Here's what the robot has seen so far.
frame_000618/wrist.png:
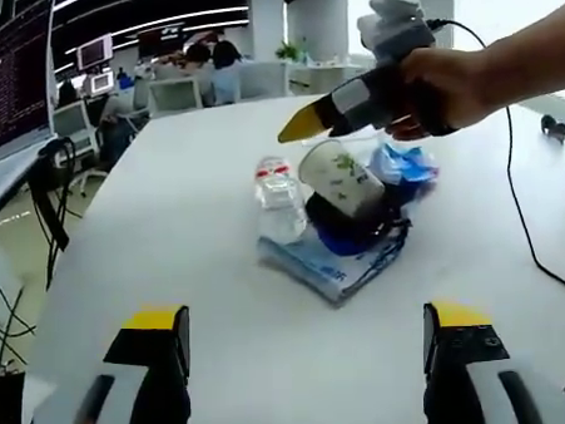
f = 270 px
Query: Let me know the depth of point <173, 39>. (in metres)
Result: 2.54 meters.
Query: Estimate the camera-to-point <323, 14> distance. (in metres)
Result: 4.28 meters.
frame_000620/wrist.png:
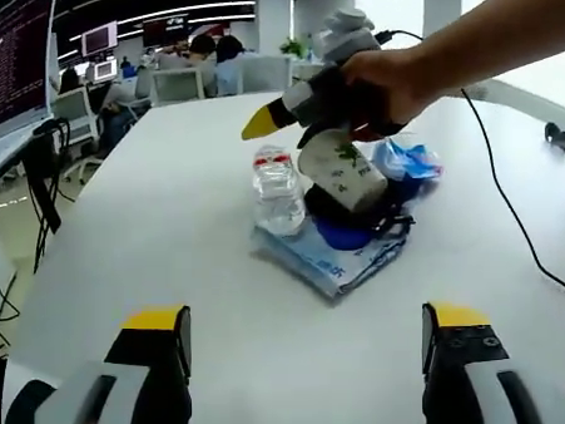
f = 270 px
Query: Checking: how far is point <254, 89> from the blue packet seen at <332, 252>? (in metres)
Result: 2.02 meters.
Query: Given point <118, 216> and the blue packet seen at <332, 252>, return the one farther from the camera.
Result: Point <118, 216>.
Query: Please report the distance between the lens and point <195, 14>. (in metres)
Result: 4.57 meters.
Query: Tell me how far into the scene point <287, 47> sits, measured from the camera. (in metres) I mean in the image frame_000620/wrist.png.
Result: 3.21 meters.
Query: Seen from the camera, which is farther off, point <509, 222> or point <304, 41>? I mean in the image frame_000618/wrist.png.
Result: Point <304, 41>.
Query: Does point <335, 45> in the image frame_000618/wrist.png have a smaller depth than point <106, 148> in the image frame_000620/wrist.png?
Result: No.
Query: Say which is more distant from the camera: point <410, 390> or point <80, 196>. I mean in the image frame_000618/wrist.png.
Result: Point <80, 196>.
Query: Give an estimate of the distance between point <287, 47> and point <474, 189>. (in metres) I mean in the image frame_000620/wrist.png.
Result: 3.65 meters.
